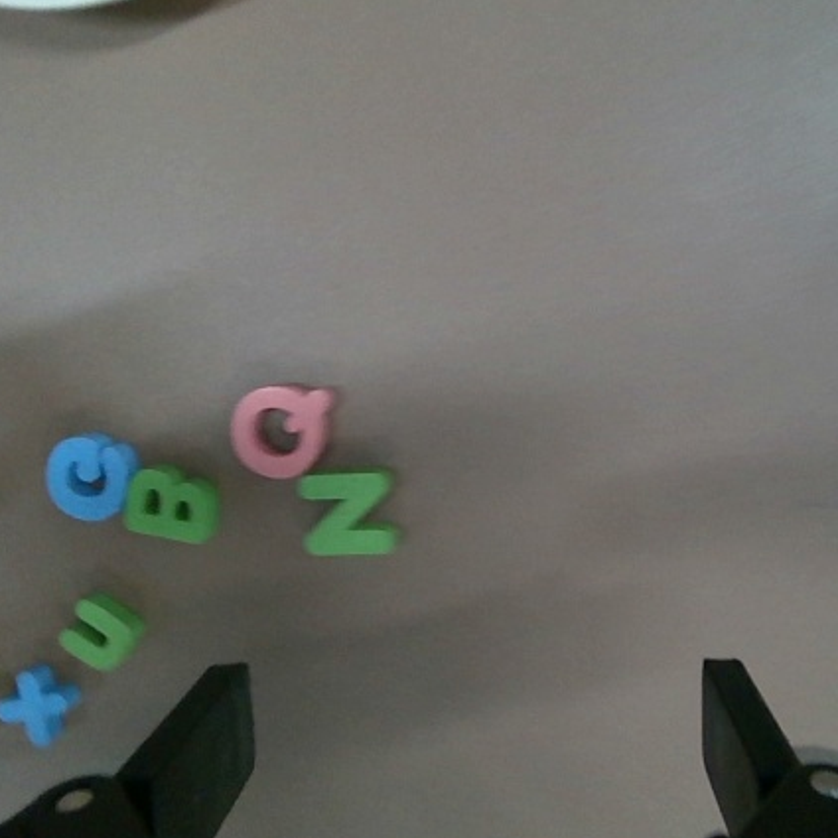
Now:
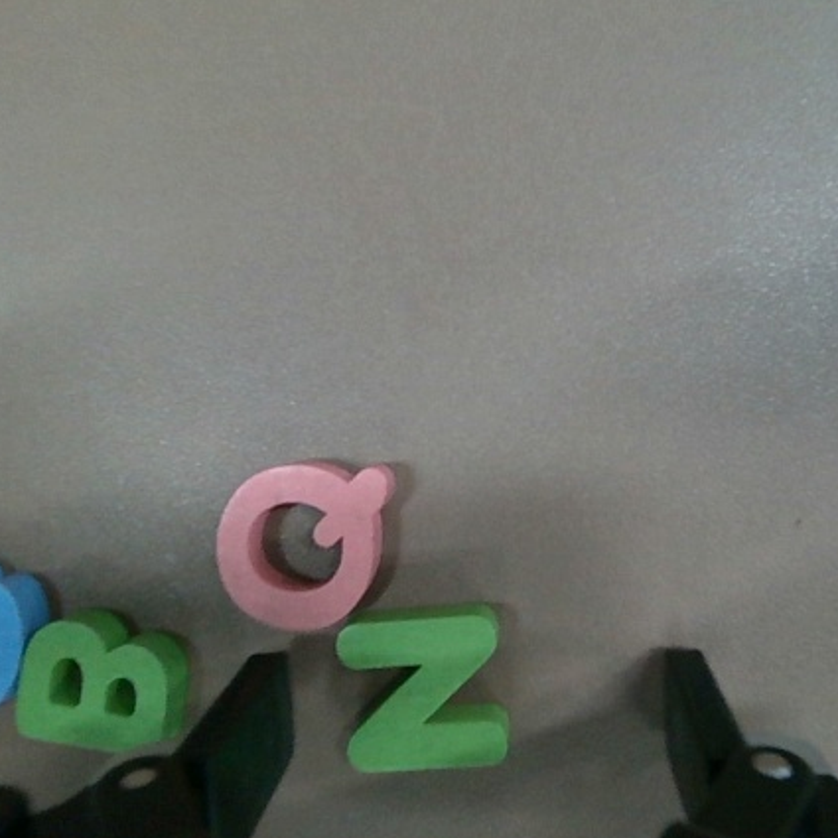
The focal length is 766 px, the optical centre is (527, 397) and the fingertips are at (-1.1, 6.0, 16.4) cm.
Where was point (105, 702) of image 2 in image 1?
[174, 514]
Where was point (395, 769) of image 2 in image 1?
[329, 554]
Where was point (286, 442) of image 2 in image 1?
[271, 372]
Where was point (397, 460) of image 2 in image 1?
[338, 384]
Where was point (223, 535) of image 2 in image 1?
[234, 425]
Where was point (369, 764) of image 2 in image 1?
[315, 548]
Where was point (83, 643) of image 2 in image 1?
[160, 481]
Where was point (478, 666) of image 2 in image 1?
[377, 501]
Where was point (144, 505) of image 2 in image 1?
[193, 405]
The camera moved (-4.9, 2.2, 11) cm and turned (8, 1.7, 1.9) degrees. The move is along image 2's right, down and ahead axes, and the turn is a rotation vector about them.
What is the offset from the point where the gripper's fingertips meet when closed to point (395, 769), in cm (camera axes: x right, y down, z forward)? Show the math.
Match in image 1: (329, 554)
Lens distortion: small
Without the rotation = (329, 554) rotated by (-8, -1.7, -1.9) degrees = (303, 679)
Parallax in x = 303 - 395 = -92 px
Pixels from centre = 303 - 527 = -224 px
Depth = (focal length × move right - pixels from centre × move ahead) / parallax = (766 × (-4.9) - (-224) × 11) / (-92) = (-3753.4 - (-2464)) / (-92) = -1289.4 / (-92) = 14.0 cm
Right of the camera = (x - centre x) × depth / focal length = (395 - 527) × 14.0 / 766 = -2.4 cm
Down from the camera = (y - centre y) × depth / focal length = (769 - 397) × 14.0 / 766 = 6.8 cm
From the fingertips = (right, down, depth) - fingertips = (-2.4, 6.8, 14.0) - (-1.1, 6.0, 16.4) = (-1.3, 0.8, -2.4) cm
Is that point where the fingertips would close? yes
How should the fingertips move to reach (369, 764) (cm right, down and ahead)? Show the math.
Match in image 1: (315, 548)
Lens distortion: small
Without the rotation = (315, 548) rotated by (-8, -1.7, -1.9) degrees = (289, 673)
Parallax in y = 673 - 764 = -91 px
Pixels from centre = 673 - 397 = 276 px
Depth = (focal length × move down - pixels from centre × move ahead) / parallax = (766 × 2.2 - 276 × 11) / (-91) = (1685.2 - 3036) / (-91) = -1350.8 / (-91) = 14.8 cm
Right of the camera = (x - centre x) × depth / focal length = (369 - 527) × 14.8 / 766 = -3.1 cm
Down from the camera = (y - centre y) × depth / focal length = (764 - 397) × 14.8 / 766 = 7.1 cm
From the fingertips = (right, down, depth) - fingertips = (-3.1, 7.1, 14.8) - (-1.1, 6.0, 16.4) = (-2.0, 1.1, -1.6) cm
Is that point where the fingertips would close? maybe
